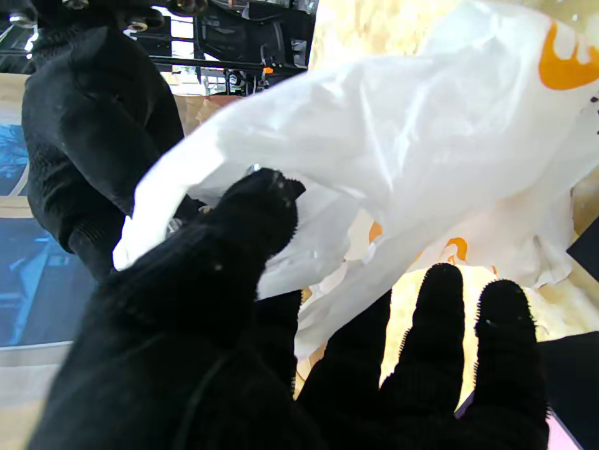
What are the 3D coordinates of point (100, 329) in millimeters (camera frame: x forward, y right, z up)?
(55, -32, -17)

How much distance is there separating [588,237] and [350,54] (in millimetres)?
473

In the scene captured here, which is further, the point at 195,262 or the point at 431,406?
the point at 431,406

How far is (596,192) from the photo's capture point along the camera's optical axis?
19.8 cm

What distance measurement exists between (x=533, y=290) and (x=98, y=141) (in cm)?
28.0

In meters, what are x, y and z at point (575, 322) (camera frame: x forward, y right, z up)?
(0.211, 0.179, -0.063)

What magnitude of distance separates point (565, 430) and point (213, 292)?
174 millimetres

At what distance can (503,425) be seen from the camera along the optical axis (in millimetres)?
89

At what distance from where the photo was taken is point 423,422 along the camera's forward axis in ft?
0.30

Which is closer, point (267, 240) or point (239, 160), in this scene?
point (267, 240)

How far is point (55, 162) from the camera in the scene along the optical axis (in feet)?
0.49

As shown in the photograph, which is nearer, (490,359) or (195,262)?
(195,262)

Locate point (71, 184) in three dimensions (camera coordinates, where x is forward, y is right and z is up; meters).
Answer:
(0.153, -0.100, 0.018)

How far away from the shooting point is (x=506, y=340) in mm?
107

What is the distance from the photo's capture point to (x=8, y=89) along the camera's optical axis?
0.87m

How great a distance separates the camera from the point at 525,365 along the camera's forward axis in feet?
0.33

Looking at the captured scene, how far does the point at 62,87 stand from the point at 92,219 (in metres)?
0.06

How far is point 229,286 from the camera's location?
0.216 ft

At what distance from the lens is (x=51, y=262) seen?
1.700 feet

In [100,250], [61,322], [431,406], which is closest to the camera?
[431,406]

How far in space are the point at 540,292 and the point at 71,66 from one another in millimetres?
302

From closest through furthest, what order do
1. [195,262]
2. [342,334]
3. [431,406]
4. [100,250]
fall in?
[195,262] → [431,406] → [342,334] → [100,250]
